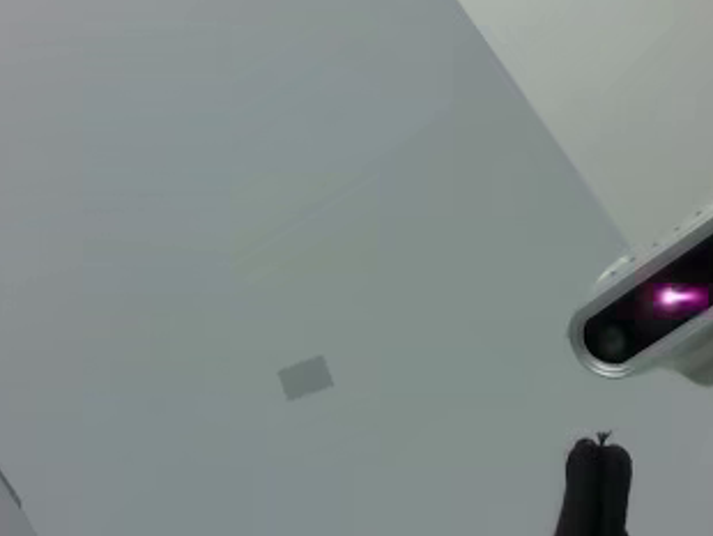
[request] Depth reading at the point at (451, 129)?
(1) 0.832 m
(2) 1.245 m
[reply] (1) 0.832 m
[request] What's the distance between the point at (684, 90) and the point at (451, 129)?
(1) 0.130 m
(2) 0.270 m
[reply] (1) 0.130 m
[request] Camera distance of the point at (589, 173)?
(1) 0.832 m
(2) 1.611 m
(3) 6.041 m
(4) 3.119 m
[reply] (1) 0.832 m
